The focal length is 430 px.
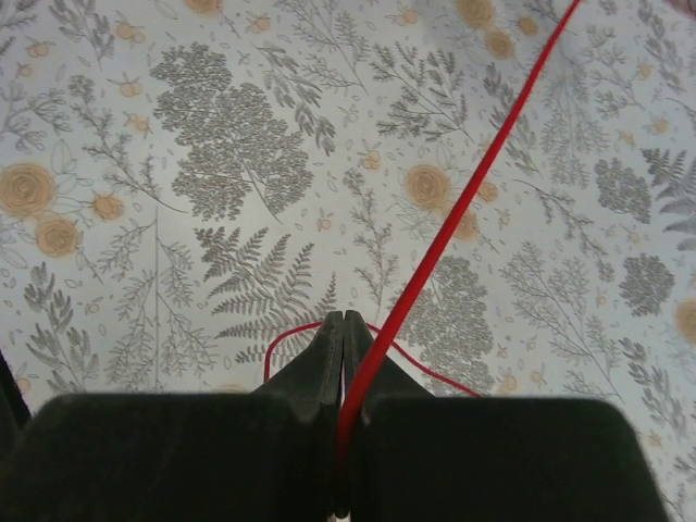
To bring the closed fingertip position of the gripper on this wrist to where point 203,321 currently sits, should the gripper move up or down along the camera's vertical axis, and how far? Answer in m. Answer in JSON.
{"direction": "down", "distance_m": 0.022}

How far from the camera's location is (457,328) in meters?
0.353

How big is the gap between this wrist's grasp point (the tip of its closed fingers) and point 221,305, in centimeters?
19.3

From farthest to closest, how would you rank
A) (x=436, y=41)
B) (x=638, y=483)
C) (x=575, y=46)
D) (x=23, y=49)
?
(x=575, y=46), (x=436, y=41), (x=23, y=49), (x=638, y=483)

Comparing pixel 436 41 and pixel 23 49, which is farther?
pixel 436 41

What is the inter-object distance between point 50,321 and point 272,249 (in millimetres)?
161

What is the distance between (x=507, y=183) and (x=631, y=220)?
0.434 ft

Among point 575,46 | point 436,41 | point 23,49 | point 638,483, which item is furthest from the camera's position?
point 575,46

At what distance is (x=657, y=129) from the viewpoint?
0.420 meters

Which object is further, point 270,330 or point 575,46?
point 575,46

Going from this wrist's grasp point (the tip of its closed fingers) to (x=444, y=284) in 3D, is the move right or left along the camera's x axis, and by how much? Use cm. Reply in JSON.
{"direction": "right", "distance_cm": 8.1}

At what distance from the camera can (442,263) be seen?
0.357m

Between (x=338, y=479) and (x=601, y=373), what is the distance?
38.0 centimetres

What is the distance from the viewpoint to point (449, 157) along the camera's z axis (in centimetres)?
37.0

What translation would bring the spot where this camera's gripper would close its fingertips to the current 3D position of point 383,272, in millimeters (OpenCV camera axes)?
(29, -14, 196)

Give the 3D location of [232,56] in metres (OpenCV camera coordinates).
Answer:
(-0.094, -0.169, 0.342)

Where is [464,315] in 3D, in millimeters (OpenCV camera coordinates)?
(97, 42, 355)

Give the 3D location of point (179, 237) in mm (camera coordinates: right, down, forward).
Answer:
(-125, -21, 317)

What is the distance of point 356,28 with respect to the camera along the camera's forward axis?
36.7 cm

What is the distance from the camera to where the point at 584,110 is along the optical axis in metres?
0.405

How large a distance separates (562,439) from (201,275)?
31.2cm

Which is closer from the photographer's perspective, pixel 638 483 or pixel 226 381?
pixel 638 483

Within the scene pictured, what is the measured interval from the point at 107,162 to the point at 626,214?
45.1 cm

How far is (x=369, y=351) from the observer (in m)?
0.101

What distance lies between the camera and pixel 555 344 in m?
0.369

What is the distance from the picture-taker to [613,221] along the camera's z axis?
39.6cm

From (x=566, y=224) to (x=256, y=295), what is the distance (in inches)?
11.05
